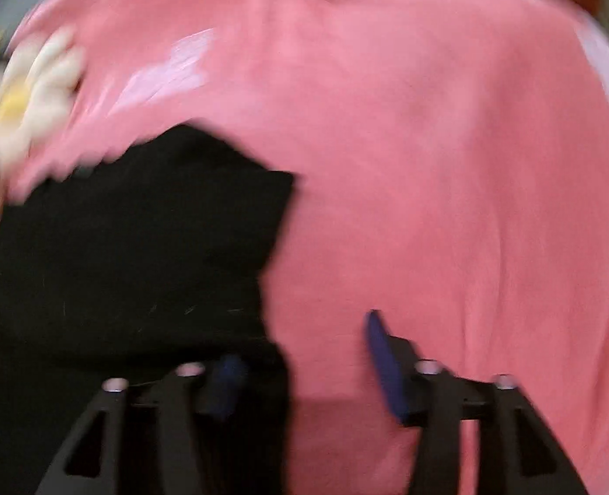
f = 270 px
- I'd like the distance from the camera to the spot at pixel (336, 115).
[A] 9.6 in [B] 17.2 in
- A
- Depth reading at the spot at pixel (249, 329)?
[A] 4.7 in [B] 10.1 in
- A
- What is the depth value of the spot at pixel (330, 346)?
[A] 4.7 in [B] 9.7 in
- A
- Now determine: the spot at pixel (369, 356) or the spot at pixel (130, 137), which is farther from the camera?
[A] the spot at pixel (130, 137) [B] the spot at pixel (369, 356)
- A
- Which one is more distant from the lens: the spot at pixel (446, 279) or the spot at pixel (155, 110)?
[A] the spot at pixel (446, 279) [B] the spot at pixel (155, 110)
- B
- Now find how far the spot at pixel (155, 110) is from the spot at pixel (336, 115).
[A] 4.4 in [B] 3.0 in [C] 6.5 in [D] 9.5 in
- D
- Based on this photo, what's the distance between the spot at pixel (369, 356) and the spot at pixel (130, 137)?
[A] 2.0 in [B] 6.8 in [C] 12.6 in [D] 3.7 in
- C
